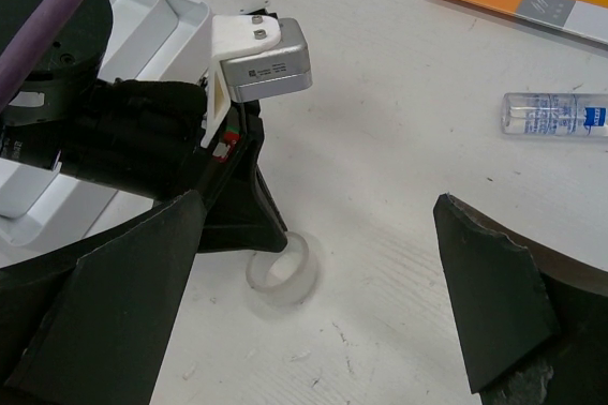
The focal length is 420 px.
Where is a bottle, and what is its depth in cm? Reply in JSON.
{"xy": [530, 114], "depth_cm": 31.5}
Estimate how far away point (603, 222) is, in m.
0.30
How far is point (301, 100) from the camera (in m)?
0.39
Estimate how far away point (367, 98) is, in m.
0.38
